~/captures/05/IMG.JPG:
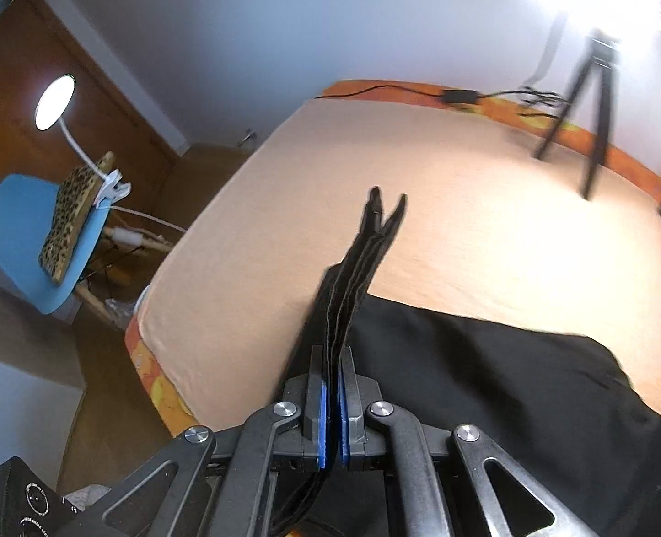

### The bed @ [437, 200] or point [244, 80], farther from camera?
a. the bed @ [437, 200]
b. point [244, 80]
b

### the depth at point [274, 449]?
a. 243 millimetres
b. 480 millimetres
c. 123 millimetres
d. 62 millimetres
d

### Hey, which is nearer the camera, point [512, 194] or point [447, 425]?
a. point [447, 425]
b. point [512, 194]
a

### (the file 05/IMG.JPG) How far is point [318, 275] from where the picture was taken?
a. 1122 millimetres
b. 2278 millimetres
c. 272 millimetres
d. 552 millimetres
c

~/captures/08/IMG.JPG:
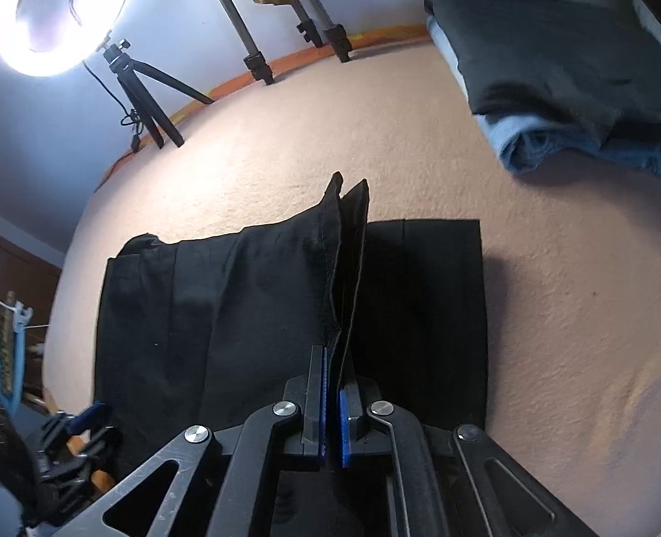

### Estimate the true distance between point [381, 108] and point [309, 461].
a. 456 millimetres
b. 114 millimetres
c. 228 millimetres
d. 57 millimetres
c

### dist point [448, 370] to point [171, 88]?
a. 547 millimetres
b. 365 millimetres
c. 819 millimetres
a

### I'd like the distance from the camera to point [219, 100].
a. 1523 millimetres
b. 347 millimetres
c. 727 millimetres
b

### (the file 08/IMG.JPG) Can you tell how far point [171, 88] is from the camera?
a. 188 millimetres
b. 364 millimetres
b

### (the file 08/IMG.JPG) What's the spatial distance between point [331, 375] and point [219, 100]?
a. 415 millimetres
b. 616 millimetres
a

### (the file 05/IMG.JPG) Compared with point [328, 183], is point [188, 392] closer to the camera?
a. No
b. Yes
b

